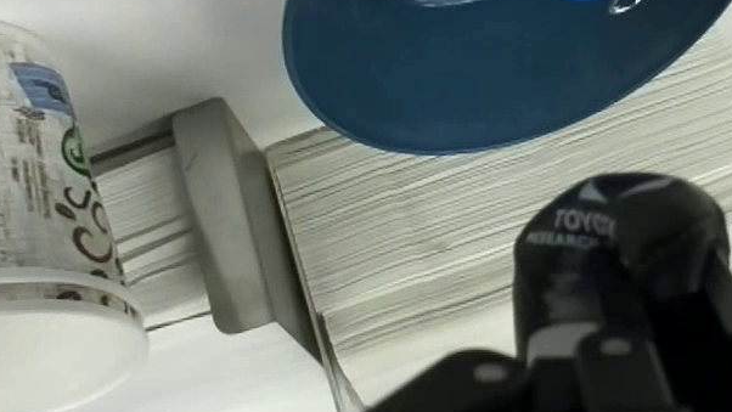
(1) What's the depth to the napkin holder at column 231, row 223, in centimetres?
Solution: 38.0
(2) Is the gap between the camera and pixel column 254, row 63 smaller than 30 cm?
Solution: no
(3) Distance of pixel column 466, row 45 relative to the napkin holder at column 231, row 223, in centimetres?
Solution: 12.3
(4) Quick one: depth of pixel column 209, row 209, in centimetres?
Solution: 38.4
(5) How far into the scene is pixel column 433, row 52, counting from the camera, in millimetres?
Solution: 373
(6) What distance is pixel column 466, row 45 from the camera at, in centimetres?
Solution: 37.6
